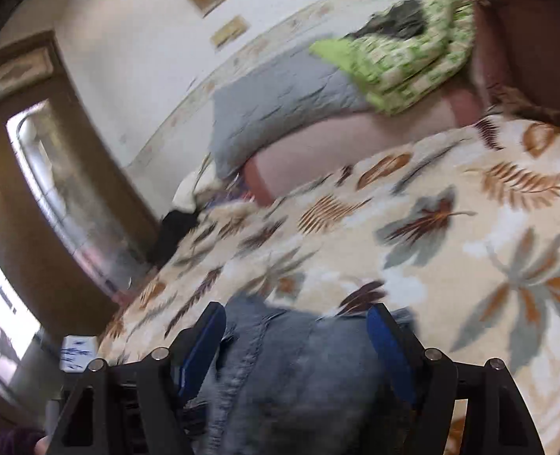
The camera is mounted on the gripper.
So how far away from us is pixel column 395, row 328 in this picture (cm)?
8.3 cm
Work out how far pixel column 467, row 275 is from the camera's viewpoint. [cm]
18.6 cm
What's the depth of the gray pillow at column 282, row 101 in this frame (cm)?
65.5 cm
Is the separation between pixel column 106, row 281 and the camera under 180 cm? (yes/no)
yes
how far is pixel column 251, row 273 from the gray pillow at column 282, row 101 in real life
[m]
0.508 m
